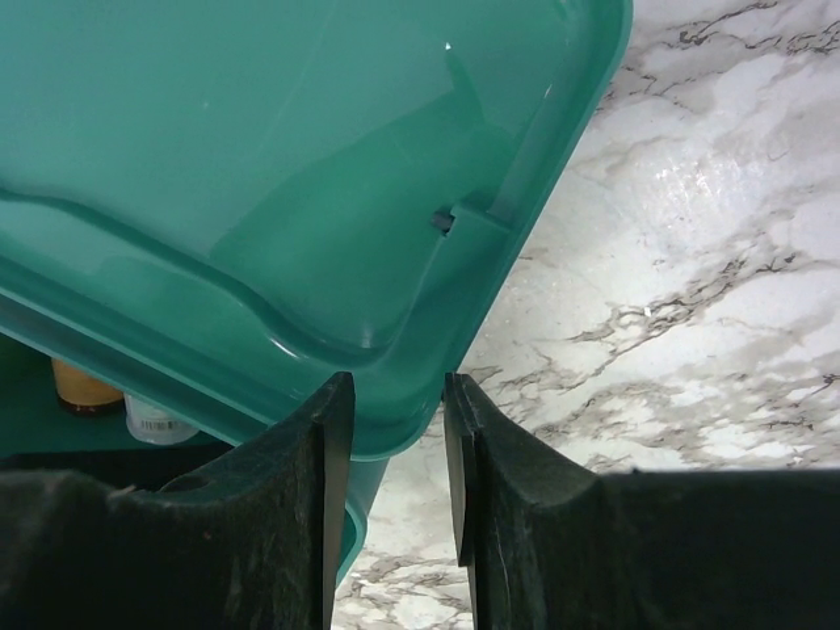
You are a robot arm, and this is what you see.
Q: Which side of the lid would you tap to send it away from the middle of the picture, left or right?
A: right
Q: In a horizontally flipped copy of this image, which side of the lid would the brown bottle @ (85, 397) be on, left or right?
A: right
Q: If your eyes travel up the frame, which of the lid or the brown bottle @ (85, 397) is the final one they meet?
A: the lid
